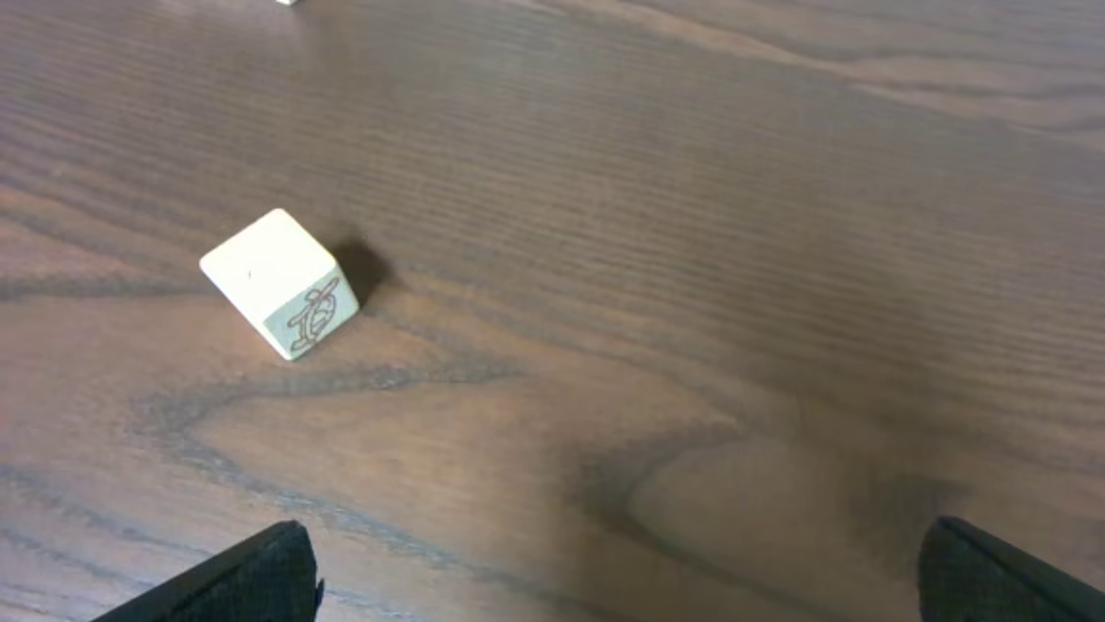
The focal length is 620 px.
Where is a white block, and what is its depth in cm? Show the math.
Pixel: (274, 270)
Edges: (240, 234), (329, 331)
Apparent size = sqrt((329 - 240)^2 + (331 - 234)^2) = 132 px
True size: about 3.9 cm
Distance from the camera = focal length * true size / apparent size = 620 * 3.9 / 132 = 18.3 cm
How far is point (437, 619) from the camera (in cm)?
17.7
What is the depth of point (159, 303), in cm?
20.9
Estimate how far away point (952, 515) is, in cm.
20.7
